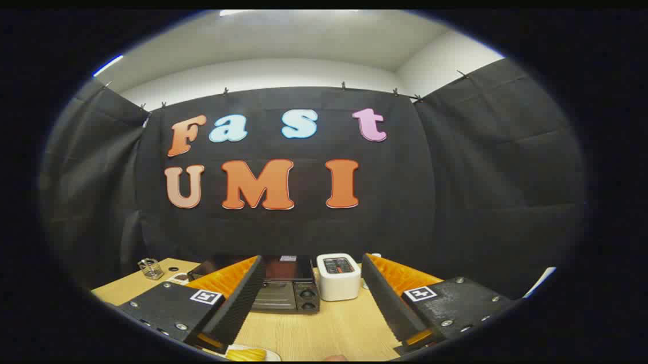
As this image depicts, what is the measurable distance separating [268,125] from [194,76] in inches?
48.41

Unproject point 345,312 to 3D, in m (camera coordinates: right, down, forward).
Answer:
(0.078, 0.466, 0.448)

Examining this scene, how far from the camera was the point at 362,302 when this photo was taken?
50.8 centimetres

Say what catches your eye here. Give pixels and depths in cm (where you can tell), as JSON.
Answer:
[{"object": "dark toaster oven", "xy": [283, 286], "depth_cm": 41.4}, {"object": "white plate", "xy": [270, 353]}, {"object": "white boxy appliance", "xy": [338, 276], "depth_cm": 47.8}, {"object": "small clear glass container", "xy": [151, 268]}, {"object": "wooden table", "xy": [319, 329], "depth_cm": 35.7}]

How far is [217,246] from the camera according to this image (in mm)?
807

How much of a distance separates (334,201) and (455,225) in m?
0.680

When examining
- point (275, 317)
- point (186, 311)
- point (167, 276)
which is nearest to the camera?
point (186, 311)

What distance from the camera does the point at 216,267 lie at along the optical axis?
470mm

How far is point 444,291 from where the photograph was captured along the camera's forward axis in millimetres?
65

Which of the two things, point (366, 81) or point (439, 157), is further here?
point (366, 81)

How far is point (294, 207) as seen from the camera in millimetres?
878

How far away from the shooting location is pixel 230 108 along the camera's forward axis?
2.967 ft

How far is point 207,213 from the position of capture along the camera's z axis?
823mm

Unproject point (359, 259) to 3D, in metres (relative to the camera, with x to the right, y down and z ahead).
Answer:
(0.186, 0.453, 0.878)

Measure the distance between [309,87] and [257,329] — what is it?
4.219 feet

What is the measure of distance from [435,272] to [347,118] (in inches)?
44.53

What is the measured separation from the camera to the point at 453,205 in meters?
0.833

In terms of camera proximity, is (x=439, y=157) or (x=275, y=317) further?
(x=439, y=157)
